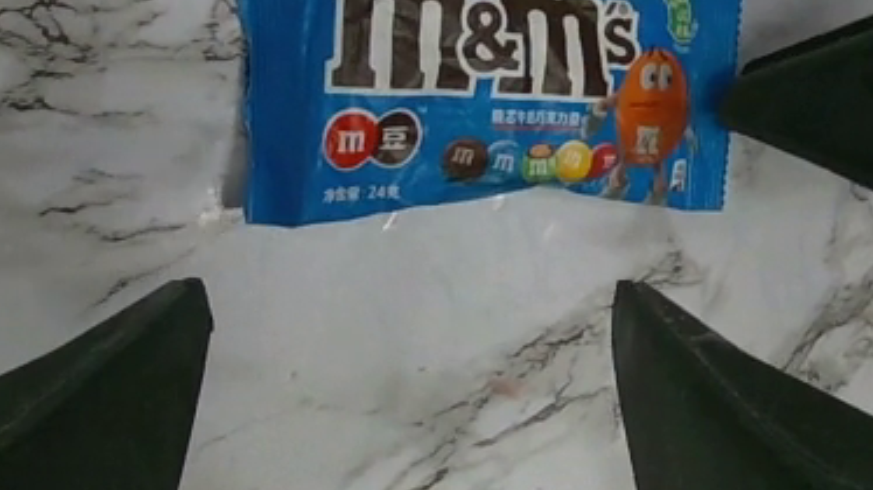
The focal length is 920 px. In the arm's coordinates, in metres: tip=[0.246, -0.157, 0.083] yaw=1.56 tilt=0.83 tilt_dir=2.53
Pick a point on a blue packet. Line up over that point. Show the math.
Blue packet: at (409, 82)
Spot straight below the gripper: (272, 225)
Error right in the image ≈ 0.030 m
Error up in the image ≈ 0.030 m
Image right, in the arm's axes = (cos(yaw), sin(yaw)) = (cos(1.56), sin(1.56)) = (0.011, 1.000)
Image up, in the arm's axes = (-sin(yaw), cos(yaw)) = (-1.000, 0.011)
Move = error right · image right + error up · image up = 0.030 · (0.011, 1.000) + 0.030 · (-1.000, 0.011) = (-0.030, 0.030) m
New position = tip + move = (0.246, -0.157) + (-0.030, 0.030) = (0.216, -0.127) m
Distance to move = √((-0.030)² + 0.030²) = 0.042 m
Lined up to begin with (within 0.02 m)? 0.042 ≥ 0.02, so no
